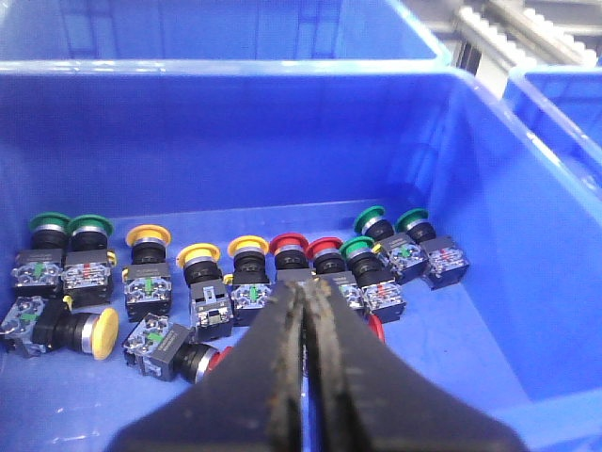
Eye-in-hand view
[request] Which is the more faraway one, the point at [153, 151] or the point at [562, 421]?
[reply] point at [153, 151]
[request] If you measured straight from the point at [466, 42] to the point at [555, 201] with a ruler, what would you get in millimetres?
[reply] 913
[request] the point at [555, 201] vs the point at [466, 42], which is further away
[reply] point at [466, 42]
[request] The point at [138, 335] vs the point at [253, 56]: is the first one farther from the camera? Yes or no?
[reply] no
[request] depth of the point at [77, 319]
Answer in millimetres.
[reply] 349
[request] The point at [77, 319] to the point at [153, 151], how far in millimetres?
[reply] 159
